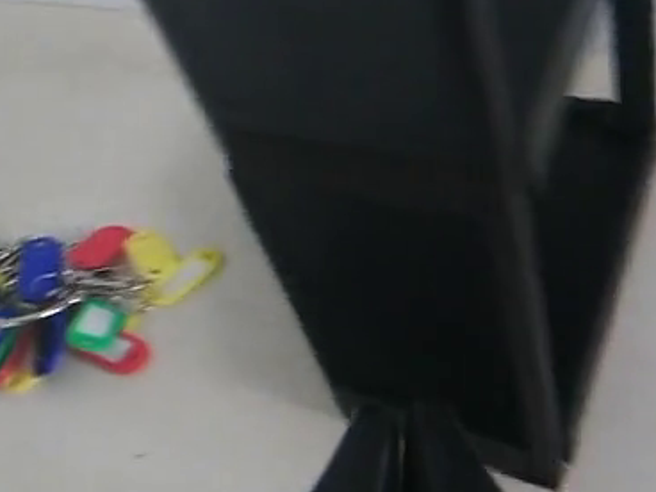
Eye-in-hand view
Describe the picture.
A blurry view shows a large dark object standing on a pale surface, with a bunch of colourful key tags on metal rings to its left.

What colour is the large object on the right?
Black

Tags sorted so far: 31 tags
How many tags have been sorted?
31 tags have been sorted so far.

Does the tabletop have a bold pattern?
No, it looks plain and pale, with just a small dark mark near the bottom.

How far back is the spot at pixel column 640, row 280 relative to the spot seen at column 426, row 145, as seen by the camera?
The spot at pixel column 640, row 280 is 17.1 cm farther back.

